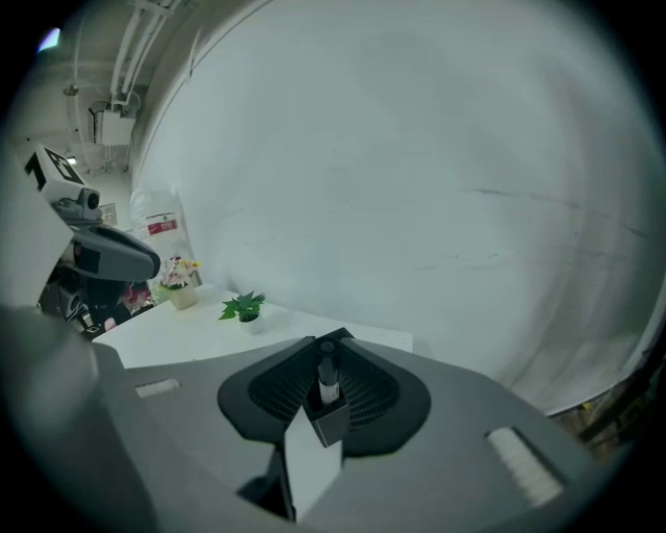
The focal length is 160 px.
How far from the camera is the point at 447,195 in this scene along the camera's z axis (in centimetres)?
25.2

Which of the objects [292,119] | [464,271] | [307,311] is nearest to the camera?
[464,271]

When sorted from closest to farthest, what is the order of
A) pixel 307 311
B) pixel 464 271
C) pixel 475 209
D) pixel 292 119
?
1. pixel 475 209
2. pixel 464 271
3. pixel 292 119
4. pixel 307 311

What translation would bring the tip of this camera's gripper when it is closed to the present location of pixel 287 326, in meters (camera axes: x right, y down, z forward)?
(-0.112, 0.111, 0.282)

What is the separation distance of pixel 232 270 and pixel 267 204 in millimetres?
348

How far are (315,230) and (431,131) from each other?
336 mm

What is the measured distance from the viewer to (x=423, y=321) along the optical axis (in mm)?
346

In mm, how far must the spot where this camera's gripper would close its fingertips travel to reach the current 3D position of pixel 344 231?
286

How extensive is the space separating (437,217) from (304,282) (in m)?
0.37

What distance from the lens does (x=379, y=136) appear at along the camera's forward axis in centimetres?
26.4

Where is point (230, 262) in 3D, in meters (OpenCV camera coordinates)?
(-0.424, -0.004, 0.584)

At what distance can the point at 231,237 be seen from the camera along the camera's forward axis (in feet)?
1.76

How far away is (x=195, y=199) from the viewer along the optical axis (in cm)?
58.7

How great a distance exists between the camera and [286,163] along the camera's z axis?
0.36m

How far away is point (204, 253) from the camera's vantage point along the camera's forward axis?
67.1 cm

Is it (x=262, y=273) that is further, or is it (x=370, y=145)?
(x=262, y=273)

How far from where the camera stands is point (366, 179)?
305mm

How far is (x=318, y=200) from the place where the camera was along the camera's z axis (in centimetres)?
36.0

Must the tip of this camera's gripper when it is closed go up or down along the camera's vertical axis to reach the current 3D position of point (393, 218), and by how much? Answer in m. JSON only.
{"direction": "up", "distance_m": 0.148}

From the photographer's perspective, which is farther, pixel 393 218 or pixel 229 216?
pixel 229 216

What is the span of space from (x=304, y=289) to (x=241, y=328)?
0.20m

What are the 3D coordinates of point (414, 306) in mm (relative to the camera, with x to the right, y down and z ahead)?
(195, 102, 345)

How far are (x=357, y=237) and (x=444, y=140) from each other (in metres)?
0.28

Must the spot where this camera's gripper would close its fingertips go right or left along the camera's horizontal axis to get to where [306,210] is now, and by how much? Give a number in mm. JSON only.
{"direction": "left", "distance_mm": 60}

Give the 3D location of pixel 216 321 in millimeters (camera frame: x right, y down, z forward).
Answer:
(-358, 177, 405)

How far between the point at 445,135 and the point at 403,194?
0.494 ft

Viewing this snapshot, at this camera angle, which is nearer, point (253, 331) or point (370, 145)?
point (370, 145)
